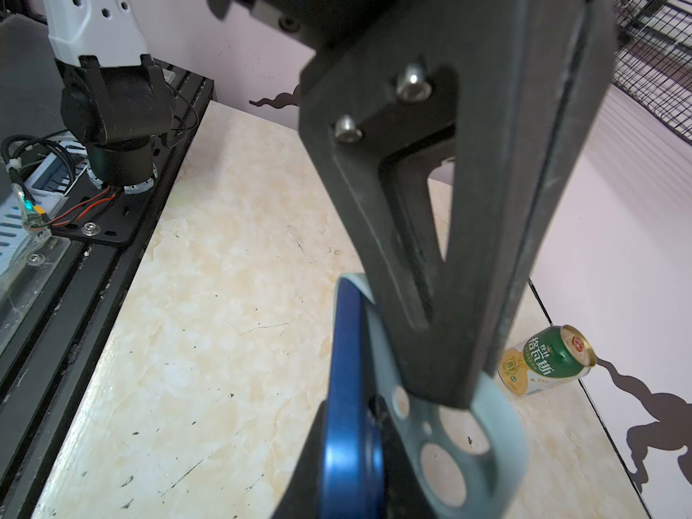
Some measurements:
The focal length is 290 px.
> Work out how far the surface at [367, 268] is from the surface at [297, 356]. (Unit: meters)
0.290
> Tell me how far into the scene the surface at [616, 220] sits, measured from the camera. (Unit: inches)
21.4
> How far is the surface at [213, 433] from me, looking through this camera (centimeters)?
27.5
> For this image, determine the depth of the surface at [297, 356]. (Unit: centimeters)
34.4
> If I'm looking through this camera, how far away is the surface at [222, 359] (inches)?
12.3
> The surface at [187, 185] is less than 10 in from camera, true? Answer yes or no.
no
